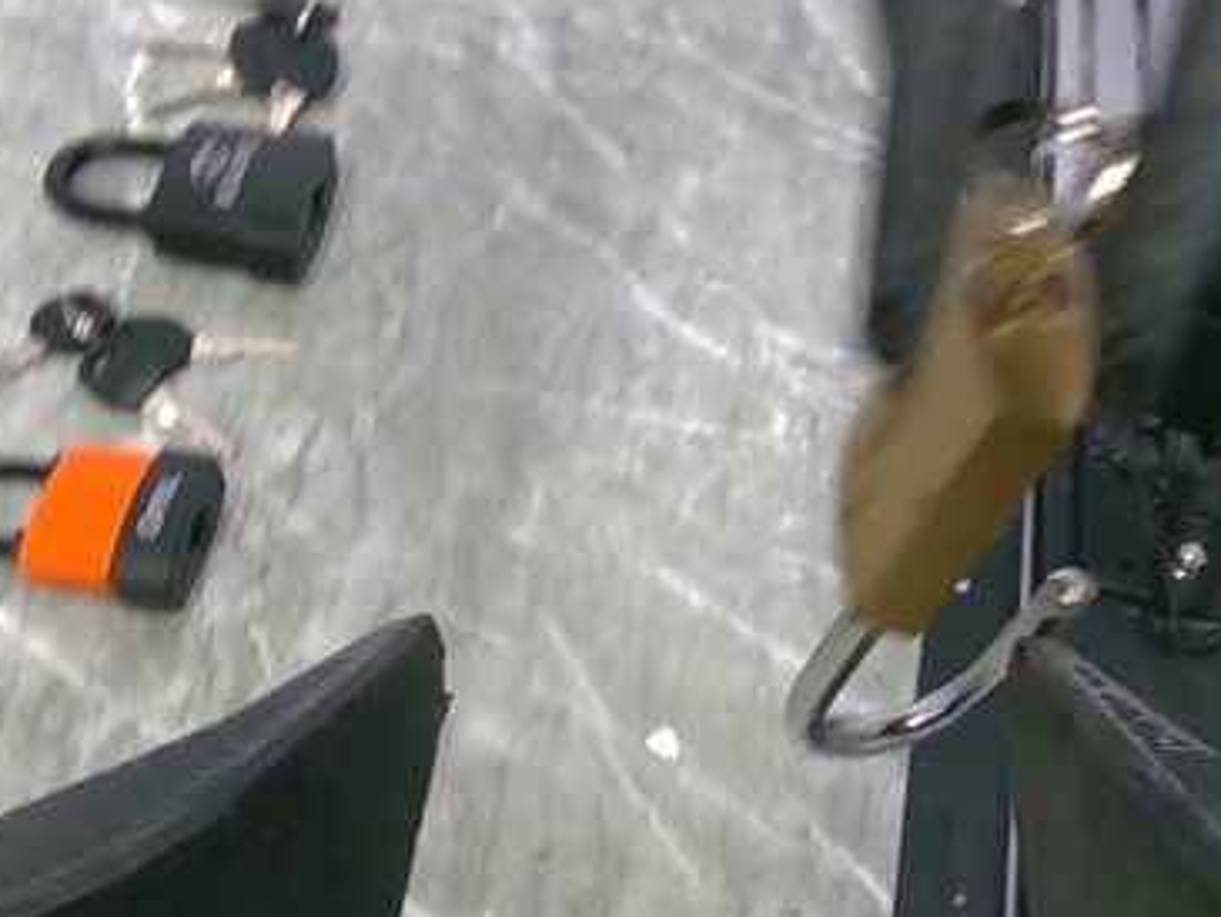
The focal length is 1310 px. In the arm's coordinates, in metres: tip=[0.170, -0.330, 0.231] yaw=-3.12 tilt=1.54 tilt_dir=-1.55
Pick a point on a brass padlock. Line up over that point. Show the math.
Brass padlock: pixel (948, 450)
Spot straight below the gripper: (723, 662)
Offset right in the picture ~ 0.012 m
Offset up in the picture ~ -0.004 m
Picture right, in the arm's axes = (cos(yaw), sin(yaw)) = (cos(-3.12), sin(-3.12)) = (-1.000, -0.022)
Picture up, in the arm's axes = (-sin(yaw), cos(yaw)) = (0.022, -1.000)
Move = offset right * picture right + offset up * picture up = 0.012 * (-1.000, -0.022) + (-0.004) * (0.022, -1.000) = (-0.012, 0.004) m
Goal = tip + move = (0.170, -0.330) + (-0.012, 0.004) = (0.158, -0.326) m
Distance to move = sqrt((-0.012)**2 + 0.004**2) = 0.013 m
Lined up before moving (within 0.02 m)? 0.013 < 0.02, so yes
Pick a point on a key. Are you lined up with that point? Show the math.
Key: pixel (68, 322)
Spot straight below the gripper: (723, 662)
Offset right in the picture ~ -0.182 m
Offset up in the picture ~ 0.212 m
Picture right, in the arm's axes = (cos(yaw), sin(yaw)) = (cos(-3.12), sin(-3.12)) = (-1.000, -0.022)
Picture up, in the arm's axes = (-sin(yaw), cos(yaw)) = (0.022, -1.000)
Move = offset right * picture right + offset up * picture up = -0.182 * (-1.000, -0.022) + 0.212 * (0.022, -1.000) = (0.187, -0.208) m
Goal = tip + move = (0.170, -0.330) + (0.187, -0.208) = (0.357, -0.538) m
Distance to move = sqrt(0.187**2 + (-0.208)**2) = 0.280 m
Lined up (within 0.02 m)? 0.280 >= 0.02, so no
